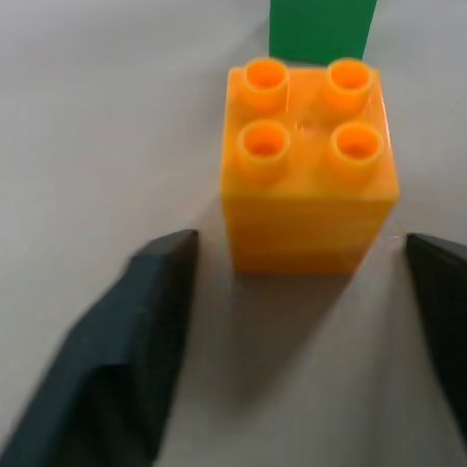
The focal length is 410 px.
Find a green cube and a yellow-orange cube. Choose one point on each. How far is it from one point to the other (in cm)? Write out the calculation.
Green cube: at (325, 13), depth ≈ 11.8 cm
Yellow-orange cube: at (307, 168), depth ≈ 7.6 cm
Difference across the image ≈ 5.2 cm
Depth difference = 11.8 - 7.6 = 4.2 cm
Distance = √(difference across the image² + depth difference²) = √(5.2² + 4.2²) = 6.7 cm
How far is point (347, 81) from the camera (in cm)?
8.2
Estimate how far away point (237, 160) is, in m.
0.074
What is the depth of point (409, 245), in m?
0.098
